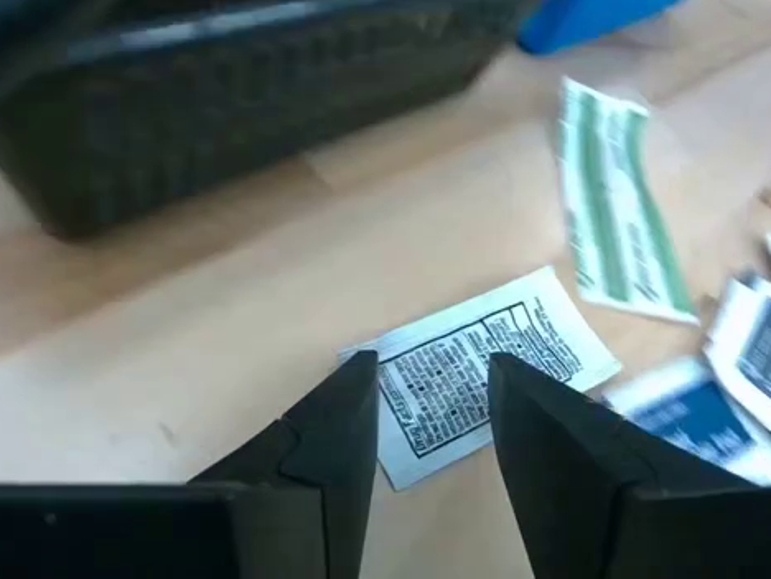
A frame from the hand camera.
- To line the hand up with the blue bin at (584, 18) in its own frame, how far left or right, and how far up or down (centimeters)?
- 6cm right, 8cm up
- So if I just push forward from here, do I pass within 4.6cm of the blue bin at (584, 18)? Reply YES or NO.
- NO
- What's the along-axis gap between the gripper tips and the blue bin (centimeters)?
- 12cm
